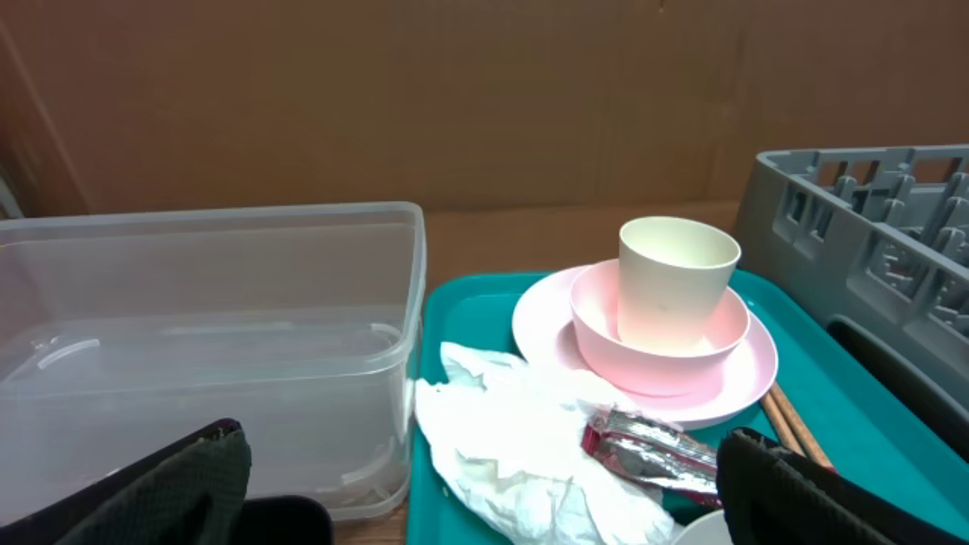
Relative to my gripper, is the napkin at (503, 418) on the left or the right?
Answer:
right
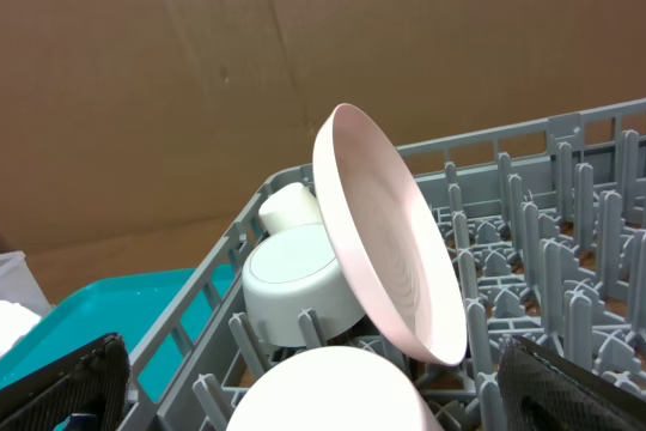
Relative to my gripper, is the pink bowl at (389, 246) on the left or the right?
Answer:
right
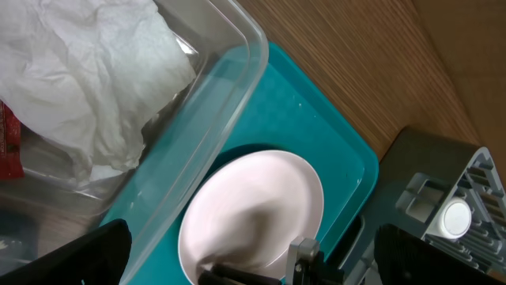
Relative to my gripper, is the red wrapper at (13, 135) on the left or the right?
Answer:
left
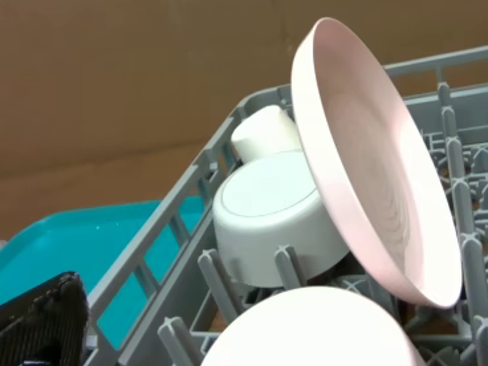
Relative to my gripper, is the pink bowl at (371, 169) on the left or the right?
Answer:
right
